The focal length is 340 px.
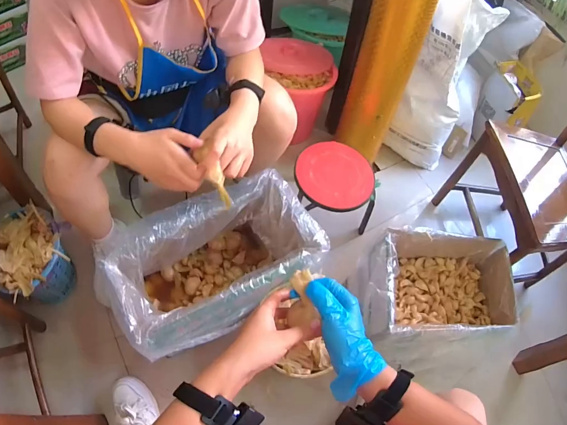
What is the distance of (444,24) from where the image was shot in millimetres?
811

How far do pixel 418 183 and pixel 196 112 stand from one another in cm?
84.2

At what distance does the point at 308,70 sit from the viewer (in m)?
1.04

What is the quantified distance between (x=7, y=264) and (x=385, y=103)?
3.523 feet

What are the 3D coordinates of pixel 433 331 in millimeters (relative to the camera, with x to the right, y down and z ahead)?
(324, 253, 644)

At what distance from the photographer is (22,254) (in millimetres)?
635

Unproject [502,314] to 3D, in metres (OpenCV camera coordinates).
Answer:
(0.566, 0.265, 0.712)

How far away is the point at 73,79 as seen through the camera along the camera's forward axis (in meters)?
0.49

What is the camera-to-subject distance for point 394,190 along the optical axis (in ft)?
3.84

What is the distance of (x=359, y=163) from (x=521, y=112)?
89.9 centimetres

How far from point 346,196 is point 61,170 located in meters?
0.67

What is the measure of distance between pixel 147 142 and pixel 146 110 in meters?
0.33

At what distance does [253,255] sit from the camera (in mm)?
926

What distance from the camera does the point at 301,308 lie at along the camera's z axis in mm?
426

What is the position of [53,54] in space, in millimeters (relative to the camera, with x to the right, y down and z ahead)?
(-382, -265, 432)

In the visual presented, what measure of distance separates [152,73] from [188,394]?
58.6 centimetres

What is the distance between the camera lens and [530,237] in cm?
68.3

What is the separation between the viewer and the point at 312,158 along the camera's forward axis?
0.92m
